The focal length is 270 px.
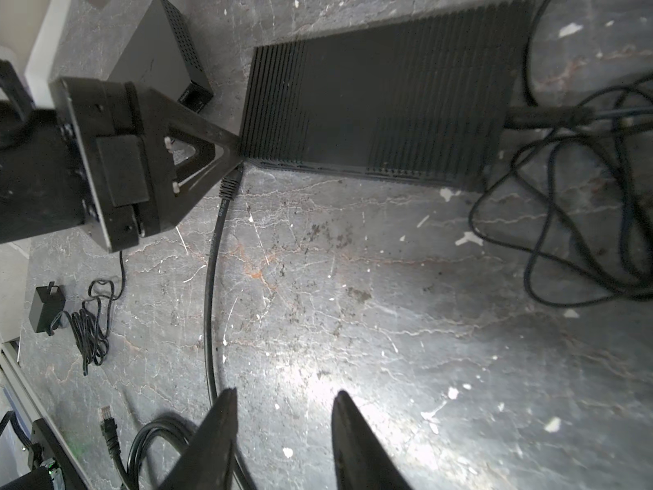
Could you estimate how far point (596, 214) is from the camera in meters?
0.131

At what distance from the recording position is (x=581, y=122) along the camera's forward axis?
128mm

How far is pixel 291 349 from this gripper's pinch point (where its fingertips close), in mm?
94

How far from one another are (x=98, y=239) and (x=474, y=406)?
0.634 ft

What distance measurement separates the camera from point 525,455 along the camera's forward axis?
0.137 meters

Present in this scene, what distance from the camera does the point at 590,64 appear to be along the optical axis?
0.133 meters

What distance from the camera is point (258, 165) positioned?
0.193 m

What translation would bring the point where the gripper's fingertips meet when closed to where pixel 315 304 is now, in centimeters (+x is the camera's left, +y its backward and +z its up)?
(-0.7, -8.6, 1.5)

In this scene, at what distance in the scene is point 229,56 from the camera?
8.51 inches

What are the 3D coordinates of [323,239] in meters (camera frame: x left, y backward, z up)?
(0.004, -0.178, 0.004)

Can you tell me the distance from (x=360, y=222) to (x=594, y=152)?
0.326 ft

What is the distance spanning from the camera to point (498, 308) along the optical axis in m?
0.142

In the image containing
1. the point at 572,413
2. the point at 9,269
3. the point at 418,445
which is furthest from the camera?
the point at 9,269

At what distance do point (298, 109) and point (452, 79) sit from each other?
76mm

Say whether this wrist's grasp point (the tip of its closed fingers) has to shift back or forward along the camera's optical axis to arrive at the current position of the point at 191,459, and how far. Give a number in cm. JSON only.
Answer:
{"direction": "back", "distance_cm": 3.3}

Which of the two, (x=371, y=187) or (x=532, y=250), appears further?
(x=371, y=187)

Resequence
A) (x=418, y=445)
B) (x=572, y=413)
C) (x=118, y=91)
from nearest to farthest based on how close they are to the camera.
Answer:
(x=118, y=91) < (x=572, y=413) < (x=418, y=445)

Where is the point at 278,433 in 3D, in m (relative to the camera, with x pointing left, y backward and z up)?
(0.034, -0.188, -0.122)

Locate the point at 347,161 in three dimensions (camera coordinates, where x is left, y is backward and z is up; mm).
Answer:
(-9, -145, 41)

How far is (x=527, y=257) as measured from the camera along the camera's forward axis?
13.9 cm

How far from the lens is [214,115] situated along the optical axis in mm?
221

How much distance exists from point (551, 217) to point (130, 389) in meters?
0.361

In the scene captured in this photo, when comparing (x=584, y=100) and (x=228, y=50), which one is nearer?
(x=584, y=100)

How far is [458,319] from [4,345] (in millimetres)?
769

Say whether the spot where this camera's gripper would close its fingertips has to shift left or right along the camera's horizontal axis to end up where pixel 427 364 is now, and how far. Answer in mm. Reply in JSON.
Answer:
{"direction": "right", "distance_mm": 67}

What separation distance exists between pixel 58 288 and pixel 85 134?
15.46 inches
